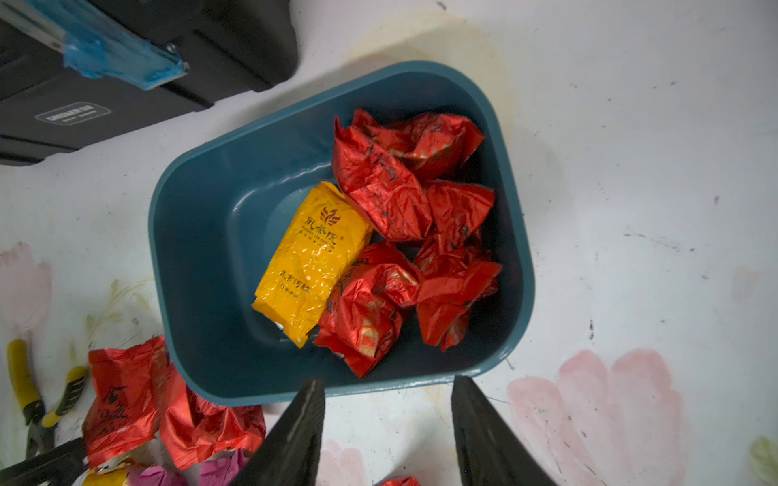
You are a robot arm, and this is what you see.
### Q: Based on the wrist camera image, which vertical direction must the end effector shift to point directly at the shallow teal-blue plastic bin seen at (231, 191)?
up

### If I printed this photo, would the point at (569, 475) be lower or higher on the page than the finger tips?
lower

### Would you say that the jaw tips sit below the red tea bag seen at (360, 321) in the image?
yes

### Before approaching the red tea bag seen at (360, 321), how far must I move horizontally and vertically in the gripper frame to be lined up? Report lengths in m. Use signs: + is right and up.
-0.016, -0.034

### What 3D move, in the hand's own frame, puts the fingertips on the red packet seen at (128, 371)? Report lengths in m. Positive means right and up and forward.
-0.235, -0.125, 0.106

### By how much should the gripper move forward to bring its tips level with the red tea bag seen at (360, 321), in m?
0.071

